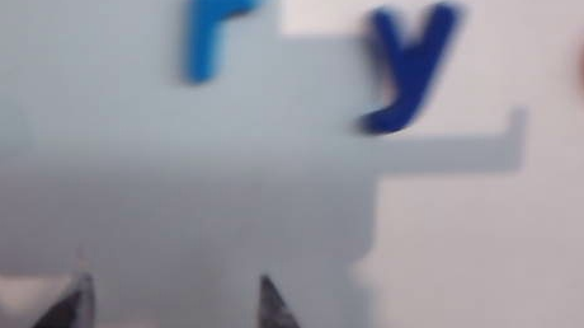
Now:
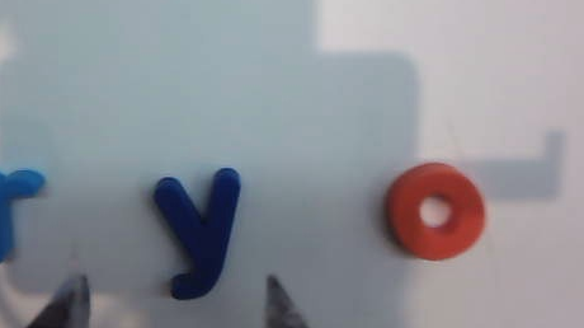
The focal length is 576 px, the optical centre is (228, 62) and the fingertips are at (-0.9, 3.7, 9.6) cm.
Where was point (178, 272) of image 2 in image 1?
[369, 111]
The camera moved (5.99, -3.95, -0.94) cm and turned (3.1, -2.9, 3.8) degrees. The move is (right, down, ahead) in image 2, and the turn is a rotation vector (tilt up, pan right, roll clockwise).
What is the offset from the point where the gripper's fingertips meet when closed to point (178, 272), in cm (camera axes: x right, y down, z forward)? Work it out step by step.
Same point in image 1: (369, 111)
Lens distortion: small
Without the rotation = (369, 111) rotated by (-3.1, 2.9, -3.8) degrees = (405, 133)
Disparity in x = 405 − 178 = 227 px
Pixels from centre = 405 − 228 = 177 px
Depth = (focal length × move right − pixels from centre × move ahead) / disparity = (576 × 5.99 − 177 × (-0.94)) / 227 = (3450.24 − (-166.38)) / 227 = 3616.62 / 227 = 15.9 cm
Right of the camera = (x − centre x) × depth / focal length = (178 − 228) × 15.9 / 576 = -1.4 cm
Down from the camera = (y − centre y) × depth / focal length = (272 − 62) × 15.9 / 576 = 5.8 cm
From the fingertips = (right, down, depth) − fingertips = (-1.4, 5.8, 15.9) − (-0.9, 3.7, 9.6) = (-0.5, 2.1, 6.3) cm
If I closed now, would that point be between the fingertips? no
